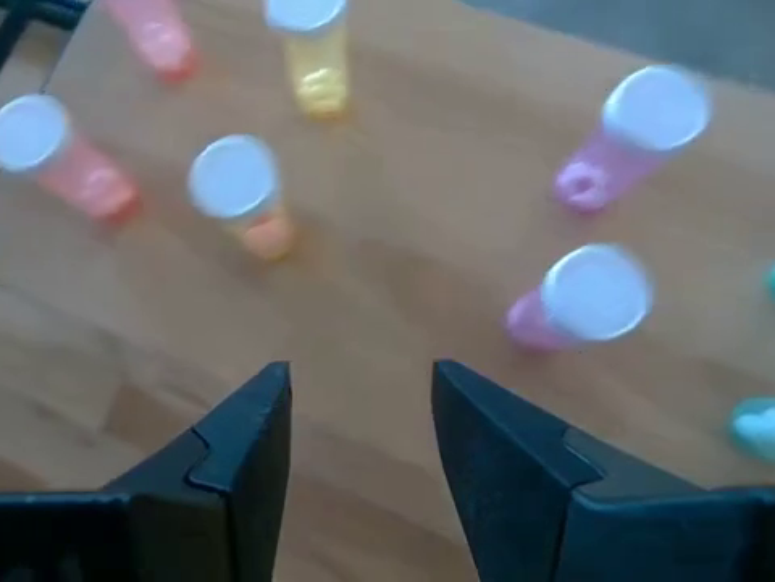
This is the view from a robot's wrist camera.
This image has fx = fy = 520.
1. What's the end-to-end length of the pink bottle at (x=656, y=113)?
63 millimetres.
